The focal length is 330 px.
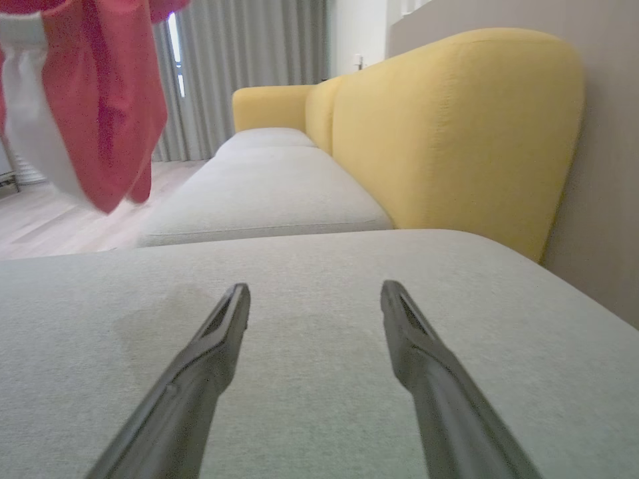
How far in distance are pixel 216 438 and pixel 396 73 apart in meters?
0.842

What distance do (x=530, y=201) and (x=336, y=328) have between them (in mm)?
577

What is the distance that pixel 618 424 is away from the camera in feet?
0.665

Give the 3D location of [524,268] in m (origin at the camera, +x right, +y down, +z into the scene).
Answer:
(0.261, 0.037, 0.418)

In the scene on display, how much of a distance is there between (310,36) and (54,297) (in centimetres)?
367.4

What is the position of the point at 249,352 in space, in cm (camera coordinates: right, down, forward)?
(-5.7, 9.2, 25.7)

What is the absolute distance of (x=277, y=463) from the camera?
0.184m

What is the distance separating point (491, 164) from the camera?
626 millimetres

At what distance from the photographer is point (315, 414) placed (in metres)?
0.212

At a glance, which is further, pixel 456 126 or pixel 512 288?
pixel 456 126

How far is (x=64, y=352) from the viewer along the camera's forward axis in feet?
0.837

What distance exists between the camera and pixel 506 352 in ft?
0.864

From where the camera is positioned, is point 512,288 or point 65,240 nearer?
point 512,288

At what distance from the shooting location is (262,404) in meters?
0.217

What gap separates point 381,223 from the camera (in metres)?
0.728

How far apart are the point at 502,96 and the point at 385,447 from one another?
0.609 meters

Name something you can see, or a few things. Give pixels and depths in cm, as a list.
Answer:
- long sofa (456, 132): 60.8 cm
- wooden floor (38, 227): 171.2 cm

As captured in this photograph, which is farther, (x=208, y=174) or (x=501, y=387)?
(x=208, y=174)
